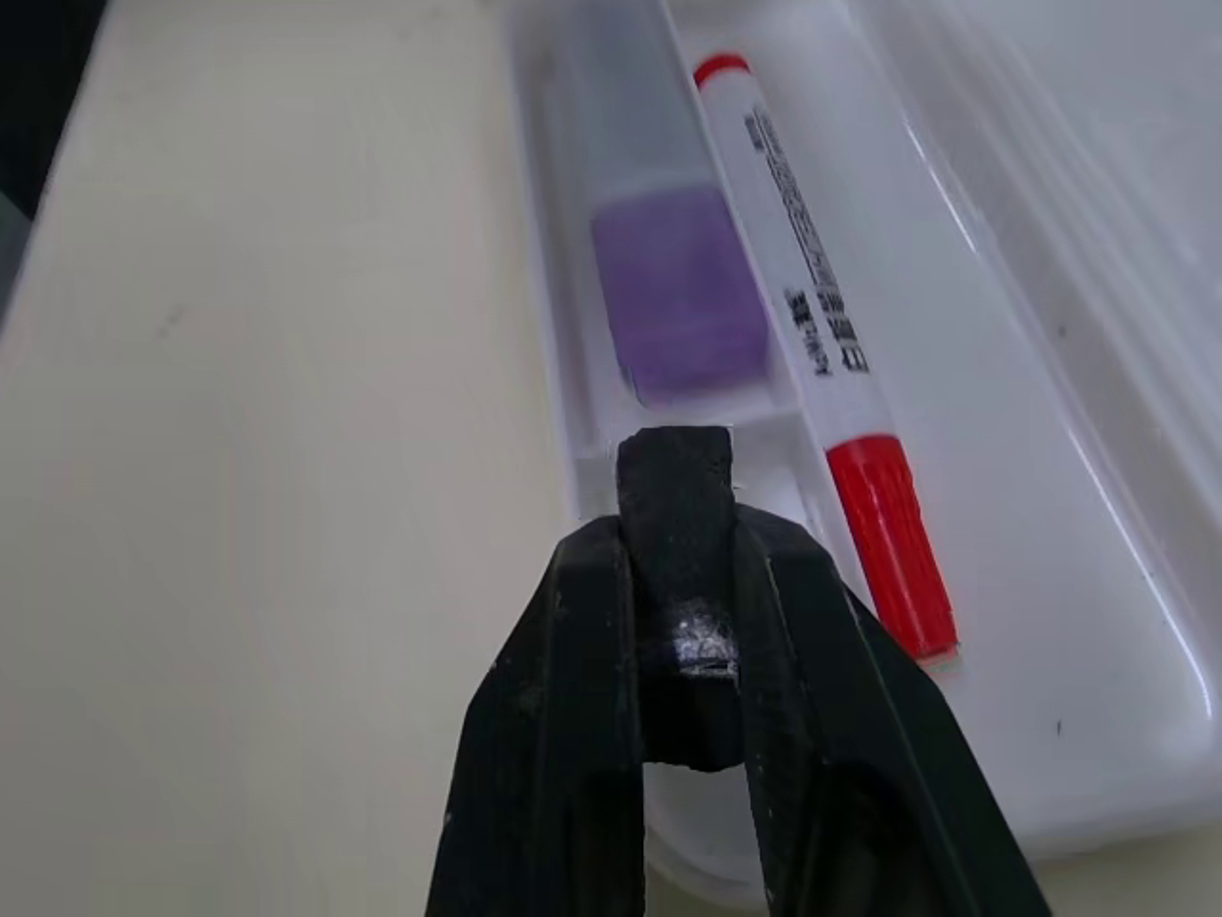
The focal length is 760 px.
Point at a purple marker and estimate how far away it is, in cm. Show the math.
Position in the image: (674, 293)
Endpoints: (584, 211), (717, 176)
Size in pixels = √((717 − 584)² + (211 − 176)²) = 138 px
True size ≈ 2.6 cm
Distance from the camera = focal length × true size ÷ size in pixels = 760 × 2.6 ÷ 138 = 14.3 cm
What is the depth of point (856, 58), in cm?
17.8
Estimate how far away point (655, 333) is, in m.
0.13
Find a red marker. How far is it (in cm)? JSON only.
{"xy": [812, 339], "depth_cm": 13.2}
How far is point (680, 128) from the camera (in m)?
0.15
